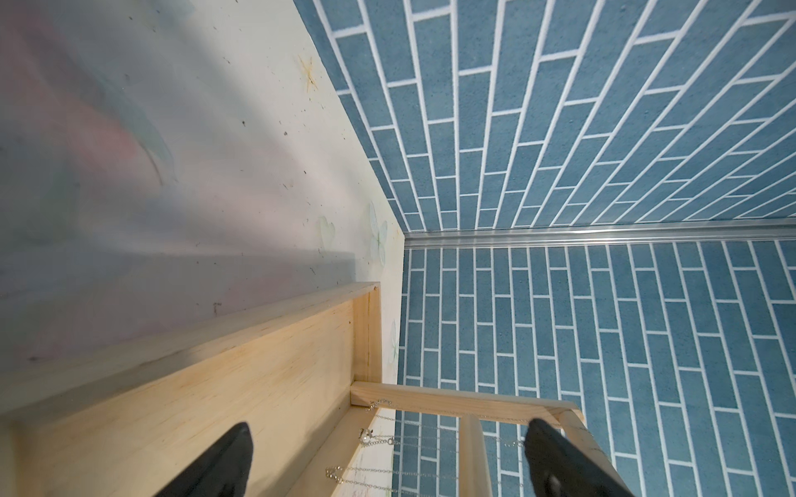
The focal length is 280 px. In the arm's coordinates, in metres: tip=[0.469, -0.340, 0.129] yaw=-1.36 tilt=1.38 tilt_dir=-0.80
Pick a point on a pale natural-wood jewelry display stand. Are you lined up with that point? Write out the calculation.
Pale natural-wood jewelry display stand: pixel (64, 446)
Spot straight below the gripper: (155, 400)
Error right in the picture ≈ -0.028 m
Error up in the picture ≈ -0.004 m
Picture right, in the arm's axes = (cos(yaw), sin(yaw)) = (cos(-1.36), sin(-1.36)) = (0.209, -0.978)
Picture up, in the arm's axes = (-sin(yaw), cos(yaw)) = (0.978, 0.209)
Move = error right × picture right + error up × picture up = -0.028 × (0.209, -0.978) + (-0.004) × (0.978, 0.209) = (-0.010, 0.027) m
Target = tip + move = (0.469, -0.340) + (-0.010, 0.027) = (0.459, -0.313) m
Distance to move = √((-0.010)² + 0.027²) = 0.029 m
Lined up (within 0.02 m)? 0.029 ≥ 0.02, so no
